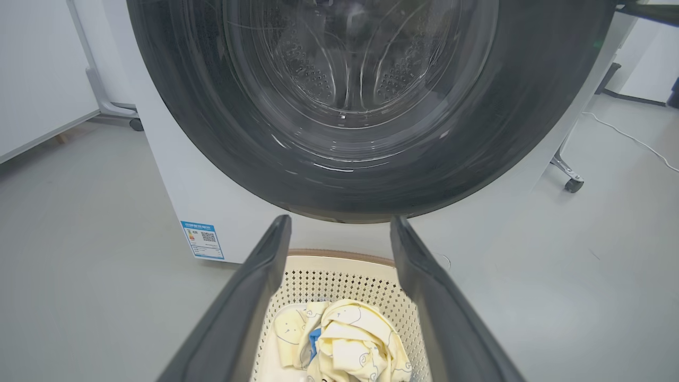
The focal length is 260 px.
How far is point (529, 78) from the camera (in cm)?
26.2
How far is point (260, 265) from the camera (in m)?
0.082
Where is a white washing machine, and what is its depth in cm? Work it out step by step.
Location: (340, 113)
Endpoints: (146, 134), (567, 134)
Span in the image = 567 - 146 = 421 px
Physical span: about 56.2 cm
Depth = focal length * physical span / span in the image = 260 * 56.2 / 421 = 34.7 cm
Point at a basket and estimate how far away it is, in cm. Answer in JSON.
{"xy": [329, 275], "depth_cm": 46.4}
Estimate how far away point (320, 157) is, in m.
0.372
